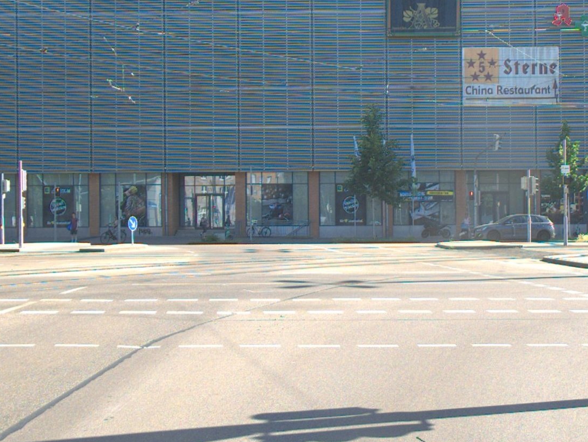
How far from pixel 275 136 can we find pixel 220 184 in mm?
6138

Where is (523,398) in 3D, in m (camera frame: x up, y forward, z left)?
(-1.44, 7.27, -1.96)

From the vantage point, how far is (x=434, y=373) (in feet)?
27.6

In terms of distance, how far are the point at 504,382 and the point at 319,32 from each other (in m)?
56.4

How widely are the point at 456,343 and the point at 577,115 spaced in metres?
54.7

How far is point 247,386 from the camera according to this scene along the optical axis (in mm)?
7761

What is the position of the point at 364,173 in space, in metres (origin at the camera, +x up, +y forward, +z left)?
(2.80, 53.27, -4.34)

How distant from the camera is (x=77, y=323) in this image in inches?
465

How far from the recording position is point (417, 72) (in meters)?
62.0

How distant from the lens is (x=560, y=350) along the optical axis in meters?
9.72

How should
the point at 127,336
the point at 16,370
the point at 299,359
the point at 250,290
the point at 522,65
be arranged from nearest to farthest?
the point at 16,370, the point at 299,359, the point at 127,336, the point at 250,290, the point at 522,65

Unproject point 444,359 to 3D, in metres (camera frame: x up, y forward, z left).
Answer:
(-1.40, 9.14, -1.60)

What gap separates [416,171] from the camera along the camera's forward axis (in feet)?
205

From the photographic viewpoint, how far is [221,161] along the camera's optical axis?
6342 centimetres

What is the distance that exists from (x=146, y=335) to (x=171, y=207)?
53.9m

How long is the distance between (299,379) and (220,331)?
3.30m

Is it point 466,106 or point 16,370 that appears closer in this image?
point 16,370

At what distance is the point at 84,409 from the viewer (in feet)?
22.8

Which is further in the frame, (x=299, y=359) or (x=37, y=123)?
(x=37, y=123)

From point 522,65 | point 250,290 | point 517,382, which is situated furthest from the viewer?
point 522,65

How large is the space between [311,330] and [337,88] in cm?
5224

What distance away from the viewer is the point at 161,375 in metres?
8.24

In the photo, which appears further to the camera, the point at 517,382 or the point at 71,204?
the point at 71,204
